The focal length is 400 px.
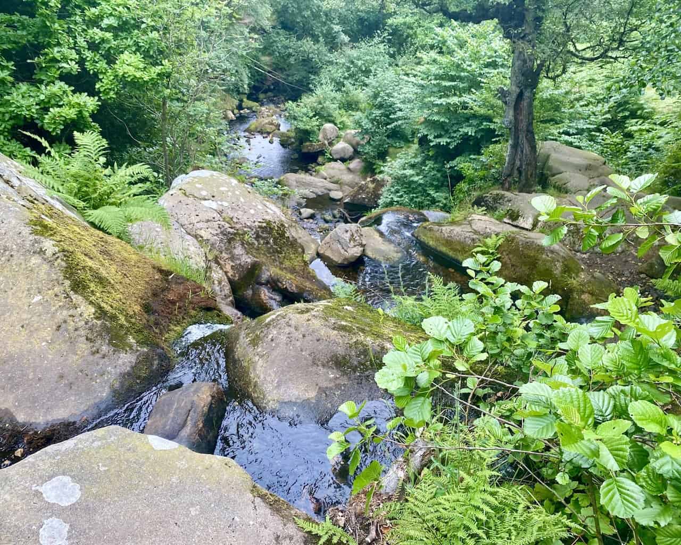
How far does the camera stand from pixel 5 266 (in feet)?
9.61

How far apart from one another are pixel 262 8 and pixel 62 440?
18.5m

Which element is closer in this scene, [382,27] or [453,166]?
[453,166]

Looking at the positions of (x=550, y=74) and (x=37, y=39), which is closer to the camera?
(x=37, y=39)

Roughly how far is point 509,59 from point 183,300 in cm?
923

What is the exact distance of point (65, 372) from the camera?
2.72m

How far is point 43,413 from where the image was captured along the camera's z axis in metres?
2.54

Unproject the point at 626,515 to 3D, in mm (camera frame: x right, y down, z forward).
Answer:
(584, 496, 825)

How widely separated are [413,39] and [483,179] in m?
13.3

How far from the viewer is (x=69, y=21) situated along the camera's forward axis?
618cm

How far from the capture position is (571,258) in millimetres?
5703

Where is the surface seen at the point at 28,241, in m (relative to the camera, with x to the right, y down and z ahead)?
(-2.36, -0.24, 3.06)

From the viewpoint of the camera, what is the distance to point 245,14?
1692 cm

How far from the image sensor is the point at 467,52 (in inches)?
384

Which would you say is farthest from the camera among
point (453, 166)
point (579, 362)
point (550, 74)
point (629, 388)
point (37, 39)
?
point (453, 166)

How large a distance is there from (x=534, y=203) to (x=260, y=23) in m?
19.1

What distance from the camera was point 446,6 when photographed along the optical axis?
22.7 feet

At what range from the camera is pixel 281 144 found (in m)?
16.1

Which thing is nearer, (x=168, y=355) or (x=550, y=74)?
(x=168, y=355)

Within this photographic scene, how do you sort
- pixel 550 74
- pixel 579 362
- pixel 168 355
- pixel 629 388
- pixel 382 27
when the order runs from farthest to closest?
pixel 382 27 > pixel 550 74 > pixel 168 355 > pixel 579 362 > pixel 629 388

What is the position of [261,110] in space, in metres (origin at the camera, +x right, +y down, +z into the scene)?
(-3.77, -7.70, 19.28)

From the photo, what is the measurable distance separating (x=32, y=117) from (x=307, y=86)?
16.6 m

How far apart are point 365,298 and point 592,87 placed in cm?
906
